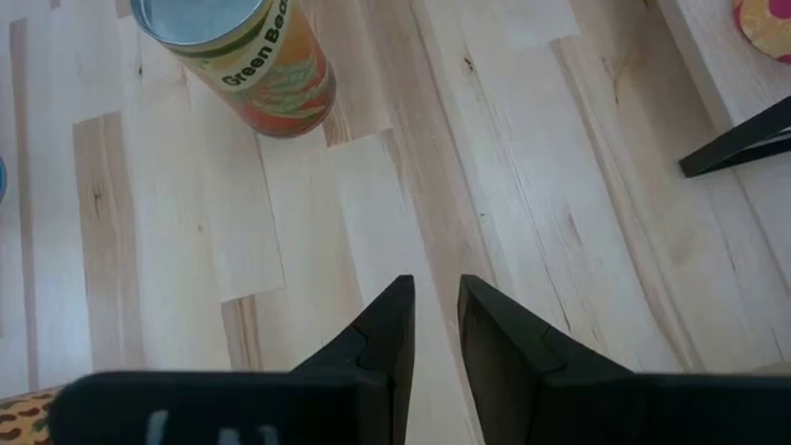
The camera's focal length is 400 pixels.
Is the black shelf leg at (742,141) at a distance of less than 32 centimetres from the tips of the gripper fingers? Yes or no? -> yes
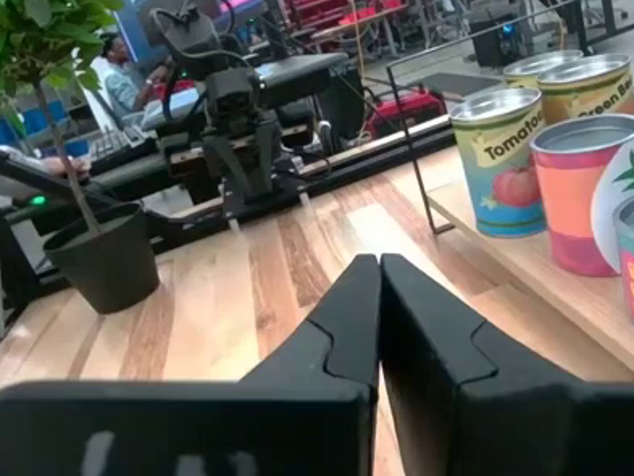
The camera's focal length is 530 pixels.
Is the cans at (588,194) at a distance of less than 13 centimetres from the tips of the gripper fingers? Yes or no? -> no
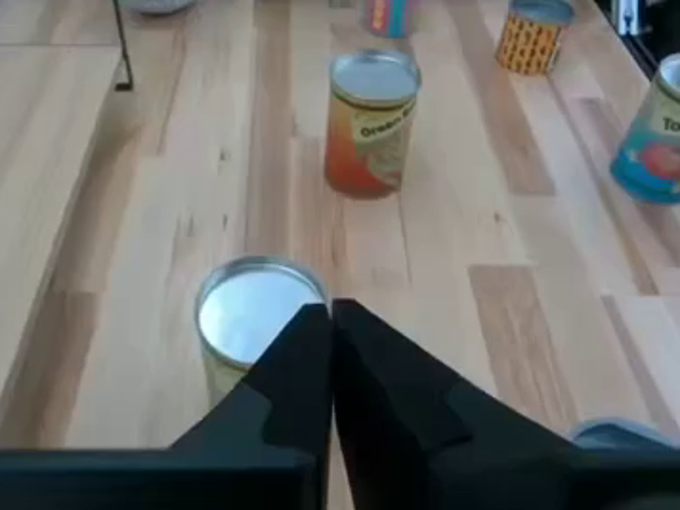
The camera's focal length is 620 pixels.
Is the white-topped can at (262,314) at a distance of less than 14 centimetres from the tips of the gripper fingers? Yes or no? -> no
